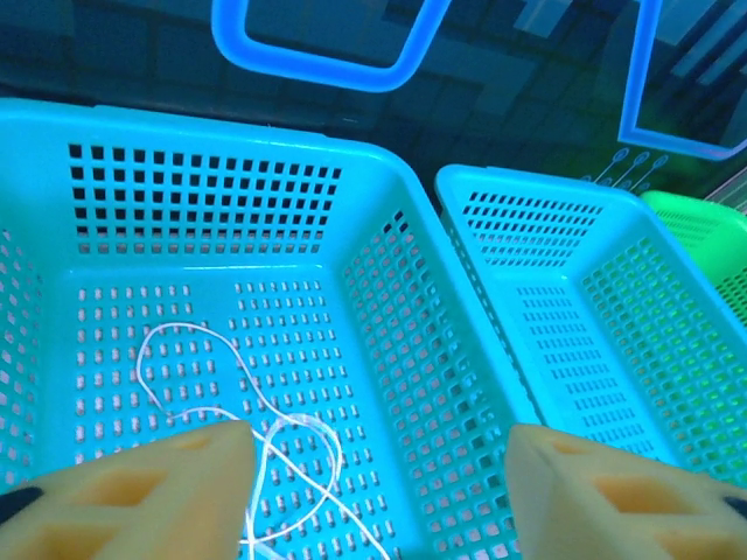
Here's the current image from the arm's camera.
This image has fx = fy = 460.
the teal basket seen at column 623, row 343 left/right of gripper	Right.
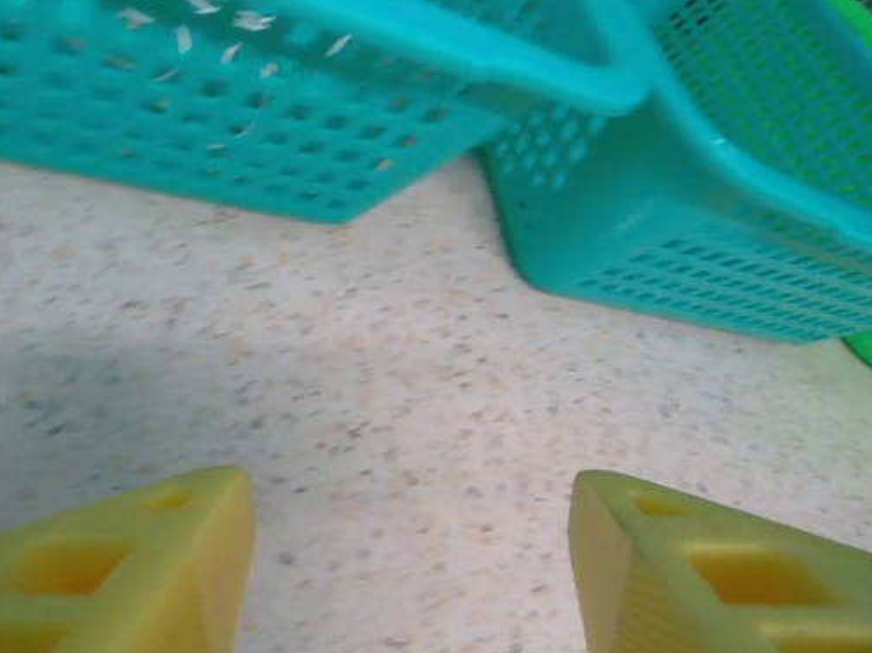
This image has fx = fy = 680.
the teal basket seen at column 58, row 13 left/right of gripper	Left.
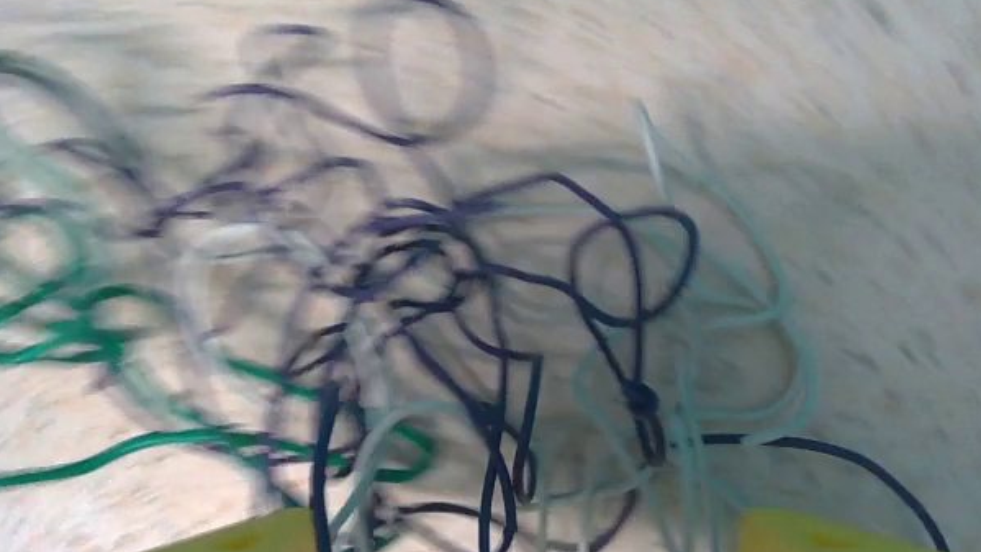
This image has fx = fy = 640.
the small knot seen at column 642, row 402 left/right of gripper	Right.
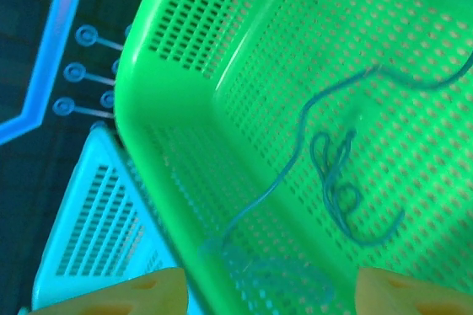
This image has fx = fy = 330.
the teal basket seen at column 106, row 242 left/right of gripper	Left.
